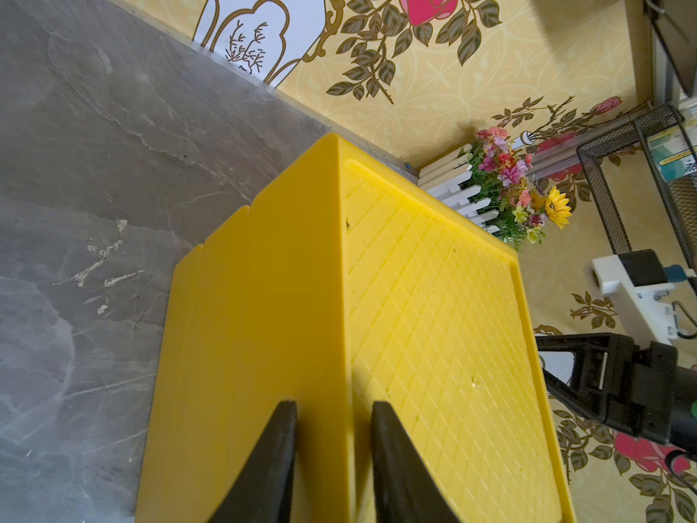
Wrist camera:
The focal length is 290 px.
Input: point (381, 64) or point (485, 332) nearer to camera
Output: Point (485, 332).
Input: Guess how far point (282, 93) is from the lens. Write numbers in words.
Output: Four hundred twenty-nine millimetres.
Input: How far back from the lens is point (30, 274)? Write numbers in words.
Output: One hundred ninety millimetres.
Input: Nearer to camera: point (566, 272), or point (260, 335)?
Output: Point (260, 335).
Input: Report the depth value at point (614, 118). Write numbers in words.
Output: Five hundred ninety-six millimetres.
